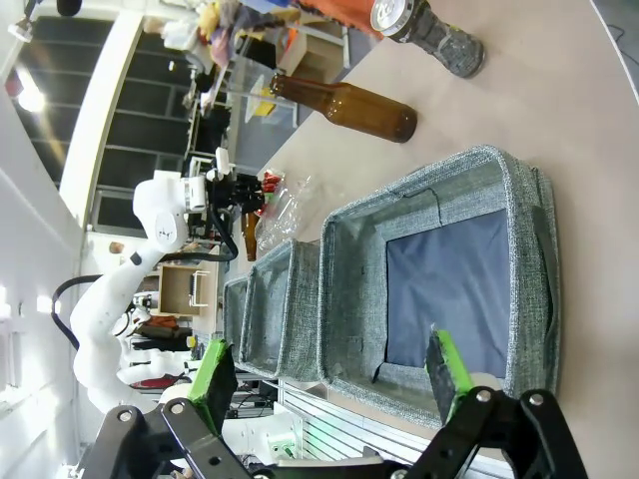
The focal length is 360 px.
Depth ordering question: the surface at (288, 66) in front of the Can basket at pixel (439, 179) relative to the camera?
nope

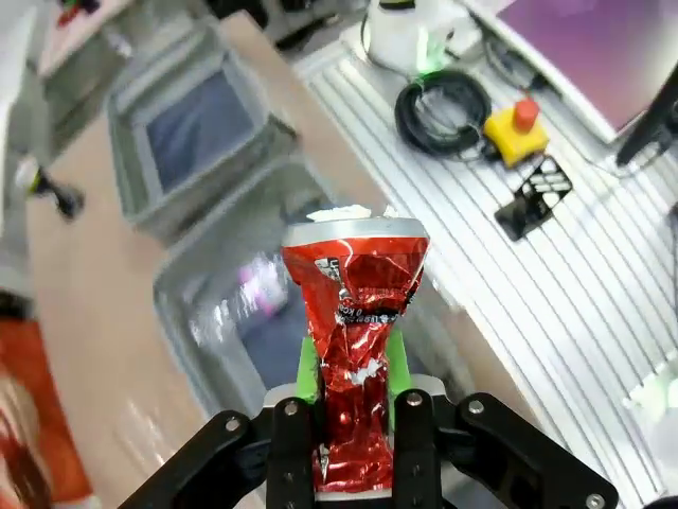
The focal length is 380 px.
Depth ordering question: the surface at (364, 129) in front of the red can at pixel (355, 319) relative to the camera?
nope

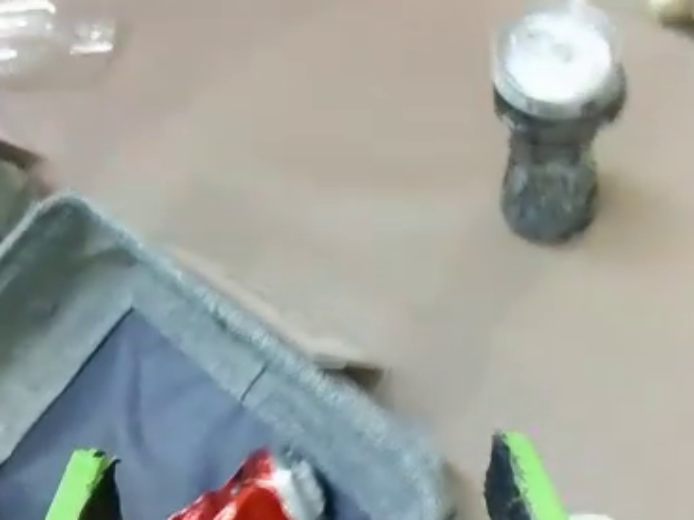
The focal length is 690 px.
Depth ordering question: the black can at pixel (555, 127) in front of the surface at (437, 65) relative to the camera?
yep

